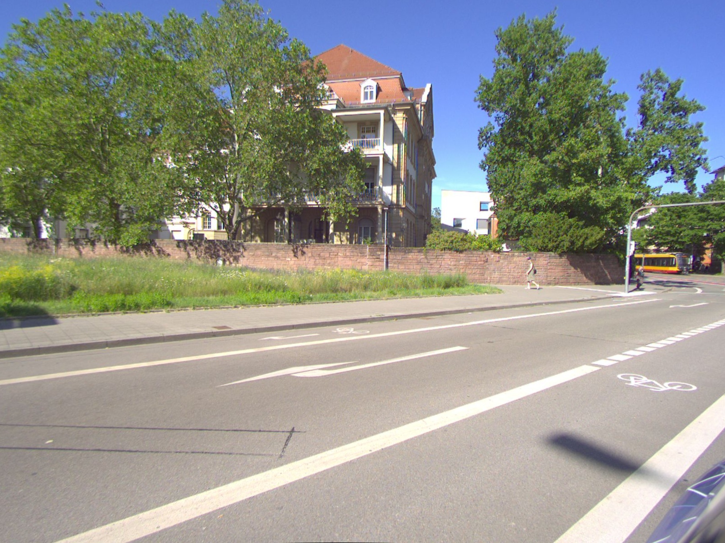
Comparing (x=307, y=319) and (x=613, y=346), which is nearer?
(x=613, y=346)

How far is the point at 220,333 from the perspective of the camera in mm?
9281

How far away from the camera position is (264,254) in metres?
31.5

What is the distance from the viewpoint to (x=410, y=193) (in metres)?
47.1

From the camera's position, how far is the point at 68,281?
452 inches

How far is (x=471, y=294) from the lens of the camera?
19867 millimetres

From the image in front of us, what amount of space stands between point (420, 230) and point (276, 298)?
134 ft

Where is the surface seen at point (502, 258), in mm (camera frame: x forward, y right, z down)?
(31134, 9524, -879)

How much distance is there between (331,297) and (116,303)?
669cm

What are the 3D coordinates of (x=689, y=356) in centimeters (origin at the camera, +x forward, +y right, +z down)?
(796, 556, 140)

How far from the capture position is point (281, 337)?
9126 mm

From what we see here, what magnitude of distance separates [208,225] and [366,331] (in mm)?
62720

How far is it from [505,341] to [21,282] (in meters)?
11.4

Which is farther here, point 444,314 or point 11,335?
point 444,314

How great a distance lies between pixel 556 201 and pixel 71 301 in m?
32.9

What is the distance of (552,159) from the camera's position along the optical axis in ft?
108

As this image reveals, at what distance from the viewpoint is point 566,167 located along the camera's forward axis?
3351 centimetres

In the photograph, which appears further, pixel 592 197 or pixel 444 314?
pixel 592 197

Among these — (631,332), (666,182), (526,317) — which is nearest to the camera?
(631,332)

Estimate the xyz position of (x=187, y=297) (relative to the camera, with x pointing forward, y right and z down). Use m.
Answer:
(12.76, -5.06, 0.72)

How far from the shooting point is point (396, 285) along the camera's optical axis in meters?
19.9

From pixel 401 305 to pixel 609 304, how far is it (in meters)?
9.59

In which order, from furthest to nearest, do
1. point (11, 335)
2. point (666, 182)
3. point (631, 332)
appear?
point (666, 182) > point (631, 332) > point (11, 335)
